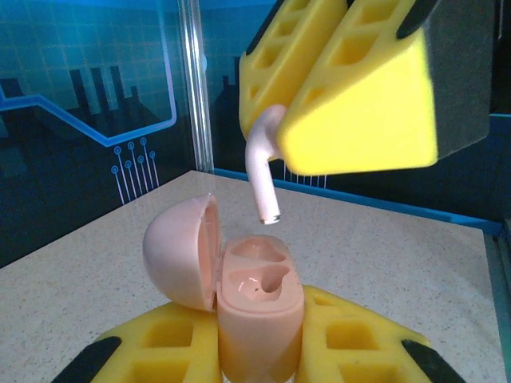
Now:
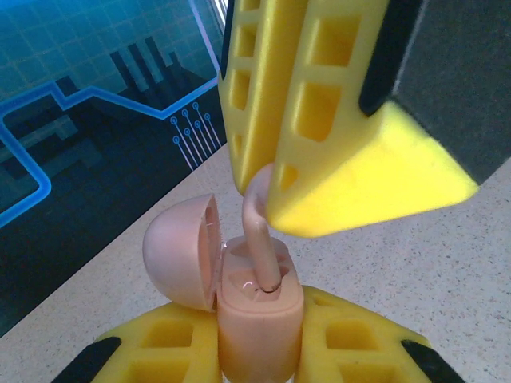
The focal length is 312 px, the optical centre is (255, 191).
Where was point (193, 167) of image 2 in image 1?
[125, 201]
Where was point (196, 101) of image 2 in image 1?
[145, 137]
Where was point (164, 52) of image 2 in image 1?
[126, 84]
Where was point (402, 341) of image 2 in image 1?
on the gripper
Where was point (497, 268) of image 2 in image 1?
hidden
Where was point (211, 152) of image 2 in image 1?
[148, 190]
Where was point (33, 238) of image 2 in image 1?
out of view
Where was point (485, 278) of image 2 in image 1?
hidden
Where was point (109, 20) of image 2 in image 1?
[79, 39]
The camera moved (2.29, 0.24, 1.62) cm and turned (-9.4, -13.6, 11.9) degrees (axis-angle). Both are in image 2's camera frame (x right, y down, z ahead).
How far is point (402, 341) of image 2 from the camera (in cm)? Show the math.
Match in image 1: it moves with the camera, so can't triangulate
Depth: about 5.9 cm
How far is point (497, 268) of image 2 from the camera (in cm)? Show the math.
Match in image 1: hidden, so can't triangulate
Depth: about 31.3 cm
